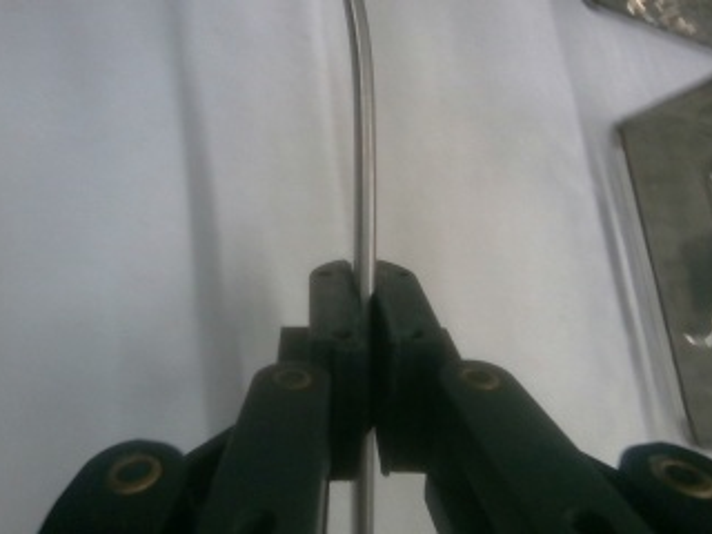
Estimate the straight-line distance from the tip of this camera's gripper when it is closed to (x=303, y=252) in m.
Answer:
0.03

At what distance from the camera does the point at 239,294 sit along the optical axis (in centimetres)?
12.5

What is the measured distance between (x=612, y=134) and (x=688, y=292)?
0.08 meters

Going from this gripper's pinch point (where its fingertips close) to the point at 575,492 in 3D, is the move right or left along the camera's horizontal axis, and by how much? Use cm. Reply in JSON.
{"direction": "right", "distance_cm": 2.2}

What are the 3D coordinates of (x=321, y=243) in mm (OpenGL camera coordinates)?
(-10, 7, -141)

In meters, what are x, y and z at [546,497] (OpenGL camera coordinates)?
(0.018, -0.022, -0.048)

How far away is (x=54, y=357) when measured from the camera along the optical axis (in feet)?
0.33

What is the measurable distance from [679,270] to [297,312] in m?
0.17

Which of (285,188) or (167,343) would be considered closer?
(167,343)

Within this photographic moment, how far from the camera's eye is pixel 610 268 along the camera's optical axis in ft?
0.70

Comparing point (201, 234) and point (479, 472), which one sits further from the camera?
point (201, 234)

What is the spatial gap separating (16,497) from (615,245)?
8.91 inches

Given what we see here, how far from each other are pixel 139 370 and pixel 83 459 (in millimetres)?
22

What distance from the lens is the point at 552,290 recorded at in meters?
0.19

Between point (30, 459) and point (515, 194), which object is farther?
point (515, 194)

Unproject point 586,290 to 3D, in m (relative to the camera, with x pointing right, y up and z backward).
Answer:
(0.091, -0.009, -0.201)

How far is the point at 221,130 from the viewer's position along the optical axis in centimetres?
13.1

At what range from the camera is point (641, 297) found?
0.723 ft

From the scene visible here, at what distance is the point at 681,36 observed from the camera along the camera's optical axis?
0.925ft

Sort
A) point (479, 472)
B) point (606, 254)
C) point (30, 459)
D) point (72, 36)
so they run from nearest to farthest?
point (479, 472), point (30, 459), point (72, 36), point (606, 254)

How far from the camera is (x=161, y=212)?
0.12m

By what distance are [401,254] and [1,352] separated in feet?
0.36

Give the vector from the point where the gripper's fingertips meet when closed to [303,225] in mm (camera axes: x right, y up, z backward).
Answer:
(-14, 18, -26)

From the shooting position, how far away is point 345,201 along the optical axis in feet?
0.49

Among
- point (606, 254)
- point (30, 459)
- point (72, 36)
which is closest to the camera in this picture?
point (30, 459)

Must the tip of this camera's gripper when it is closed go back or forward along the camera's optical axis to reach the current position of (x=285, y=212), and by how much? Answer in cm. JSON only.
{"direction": "forward", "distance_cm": 2.4}

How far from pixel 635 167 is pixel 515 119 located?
0.07 metres
